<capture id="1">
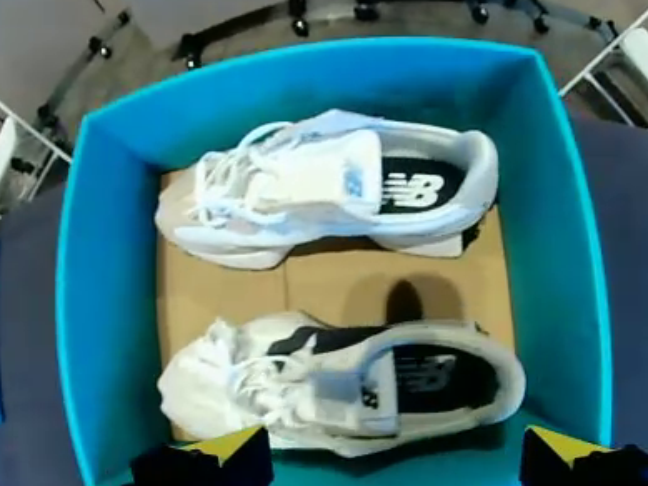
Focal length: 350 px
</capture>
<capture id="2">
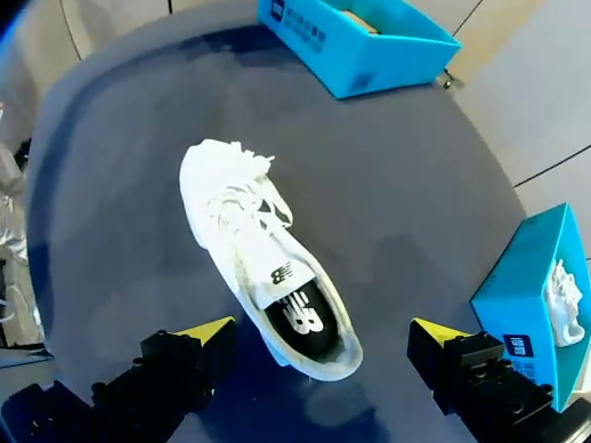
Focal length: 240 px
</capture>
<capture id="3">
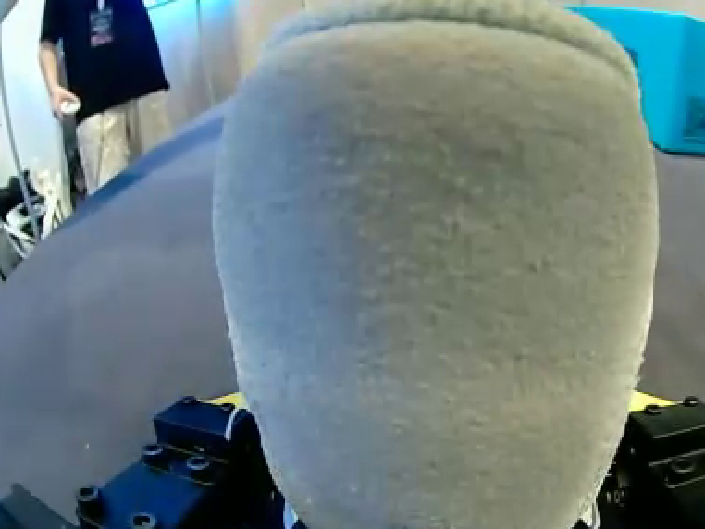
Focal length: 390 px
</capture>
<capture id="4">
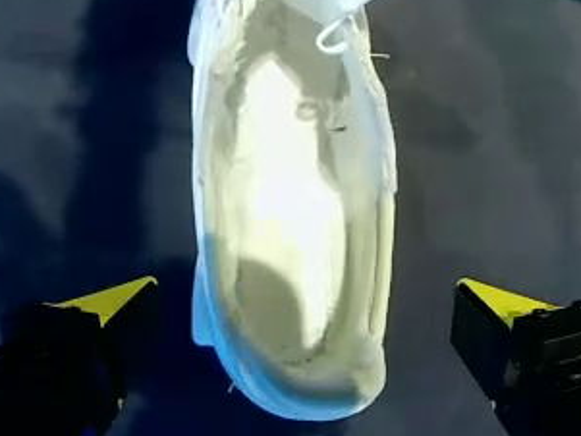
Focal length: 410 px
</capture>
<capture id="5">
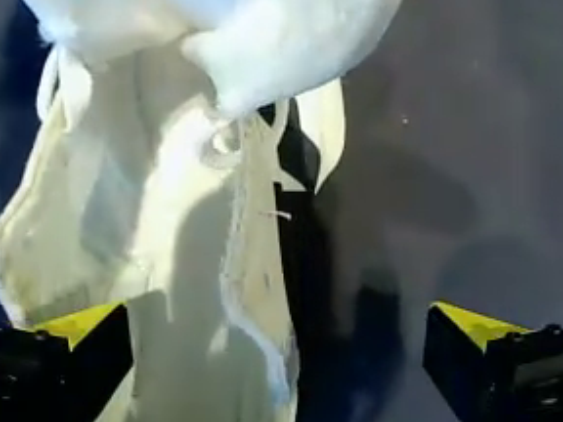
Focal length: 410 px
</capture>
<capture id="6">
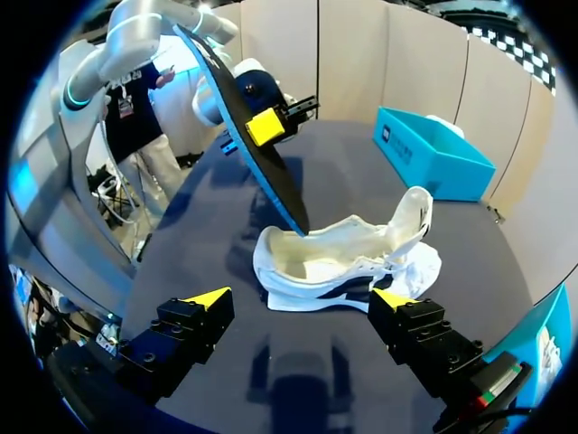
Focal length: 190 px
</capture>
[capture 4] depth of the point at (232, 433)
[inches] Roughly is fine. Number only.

9

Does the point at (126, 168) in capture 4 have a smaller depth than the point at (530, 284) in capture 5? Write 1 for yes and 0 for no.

0

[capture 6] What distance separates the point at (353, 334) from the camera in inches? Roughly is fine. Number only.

9

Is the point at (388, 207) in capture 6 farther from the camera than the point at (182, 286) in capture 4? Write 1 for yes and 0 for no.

1

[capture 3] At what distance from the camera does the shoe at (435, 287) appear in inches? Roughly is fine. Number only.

2

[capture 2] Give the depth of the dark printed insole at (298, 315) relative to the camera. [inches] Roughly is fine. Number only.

9

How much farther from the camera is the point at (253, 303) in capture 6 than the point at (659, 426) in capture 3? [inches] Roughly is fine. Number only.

8

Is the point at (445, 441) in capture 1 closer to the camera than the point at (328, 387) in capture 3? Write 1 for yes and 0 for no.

0

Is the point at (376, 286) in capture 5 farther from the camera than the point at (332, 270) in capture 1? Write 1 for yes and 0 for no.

0

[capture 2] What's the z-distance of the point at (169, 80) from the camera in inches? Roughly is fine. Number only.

14

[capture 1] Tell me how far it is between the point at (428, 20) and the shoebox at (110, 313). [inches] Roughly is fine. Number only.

65

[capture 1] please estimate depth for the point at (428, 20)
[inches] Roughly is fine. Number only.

53

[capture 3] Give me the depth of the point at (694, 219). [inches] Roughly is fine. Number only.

7

